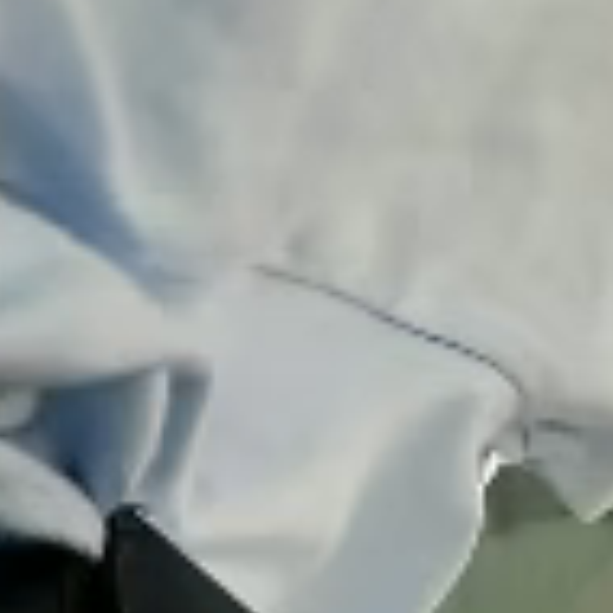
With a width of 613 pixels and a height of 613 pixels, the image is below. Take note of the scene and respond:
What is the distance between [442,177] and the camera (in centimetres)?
25.1

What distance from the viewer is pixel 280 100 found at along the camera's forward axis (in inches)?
8.21

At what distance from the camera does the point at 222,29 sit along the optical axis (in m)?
0.19

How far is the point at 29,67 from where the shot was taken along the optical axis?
167 mm

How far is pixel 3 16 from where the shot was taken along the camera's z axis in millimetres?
160

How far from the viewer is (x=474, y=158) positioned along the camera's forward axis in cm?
25.6

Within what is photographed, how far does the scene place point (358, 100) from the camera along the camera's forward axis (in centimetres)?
22.4

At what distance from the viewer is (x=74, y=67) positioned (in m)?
0.17

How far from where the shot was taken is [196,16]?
18.9 centimetres
